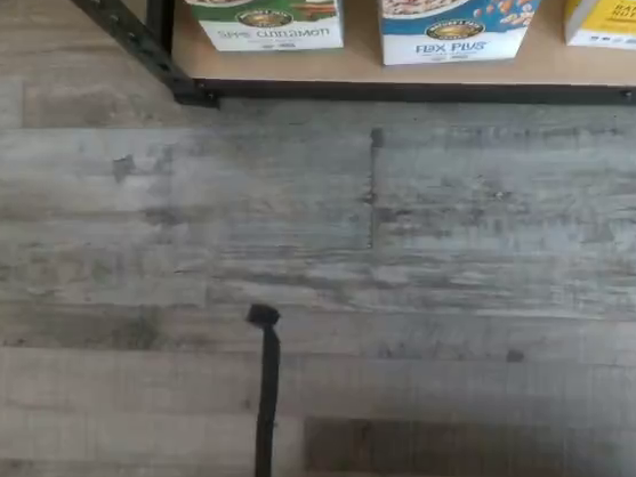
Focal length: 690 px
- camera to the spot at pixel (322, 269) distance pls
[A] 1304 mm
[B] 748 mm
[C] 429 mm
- B
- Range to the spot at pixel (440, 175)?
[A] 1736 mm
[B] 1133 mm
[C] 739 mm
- C
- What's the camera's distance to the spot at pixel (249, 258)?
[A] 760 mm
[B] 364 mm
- A
